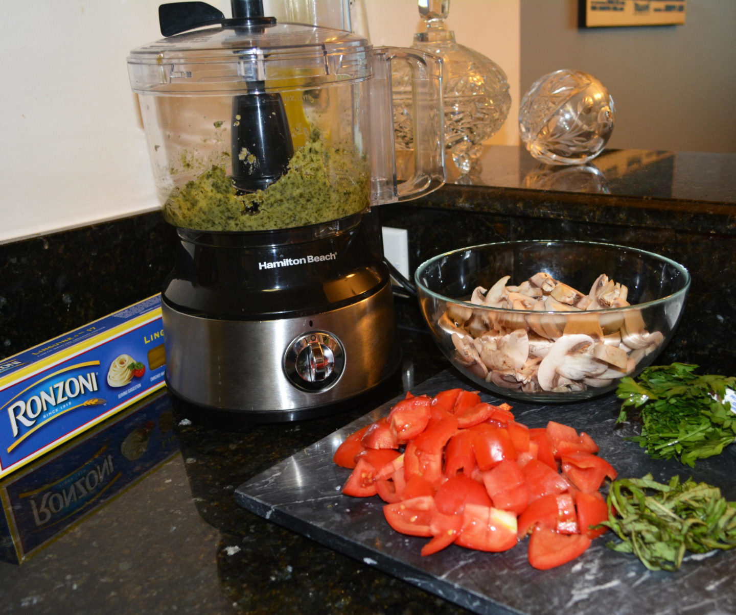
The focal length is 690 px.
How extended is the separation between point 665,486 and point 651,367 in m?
0.21

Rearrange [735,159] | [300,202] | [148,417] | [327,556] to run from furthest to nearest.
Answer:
[735,159] > [148,417] > [300,202] > [327,556]

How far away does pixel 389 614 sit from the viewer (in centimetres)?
56

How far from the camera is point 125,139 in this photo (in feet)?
3.22

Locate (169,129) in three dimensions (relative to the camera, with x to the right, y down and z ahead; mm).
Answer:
(-237, -213, 831)

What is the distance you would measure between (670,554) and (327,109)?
0.58 metres

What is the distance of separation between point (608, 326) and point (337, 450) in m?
0.32

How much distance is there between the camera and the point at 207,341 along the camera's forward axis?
772 mm

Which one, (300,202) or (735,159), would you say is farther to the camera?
(735,159)

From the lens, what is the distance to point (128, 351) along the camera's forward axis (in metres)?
0.88

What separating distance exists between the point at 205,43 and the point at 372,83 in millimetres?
201

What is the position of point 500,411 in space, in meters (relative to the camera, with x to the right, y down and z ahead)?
(0.14, 0.11, 0.72)

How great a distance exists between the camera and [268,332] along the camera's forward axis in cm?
75

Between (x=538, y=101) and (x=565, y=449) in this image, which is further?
(x=538, y=101)

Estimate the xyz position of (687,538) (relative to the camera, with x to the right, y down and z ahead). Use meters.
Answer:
(0.26, 0.19, 0.56)

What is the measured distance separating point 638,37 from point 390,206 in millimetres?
2335

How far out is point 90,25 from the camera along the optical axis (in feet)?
2.96

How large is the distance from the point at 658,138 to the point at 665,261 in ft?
8.81

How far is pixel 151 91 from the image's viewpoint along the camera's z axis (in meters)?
0.78

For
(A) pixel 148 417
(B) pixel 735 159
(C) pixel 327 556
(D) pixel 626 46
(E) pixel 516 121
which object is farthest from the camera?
(D) pixel 626 46

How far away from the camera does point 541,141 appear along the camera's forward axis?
1134 mm

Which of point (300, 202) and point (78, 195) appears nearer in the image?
point (300, 202)

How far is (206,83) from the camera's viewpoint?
742 mm
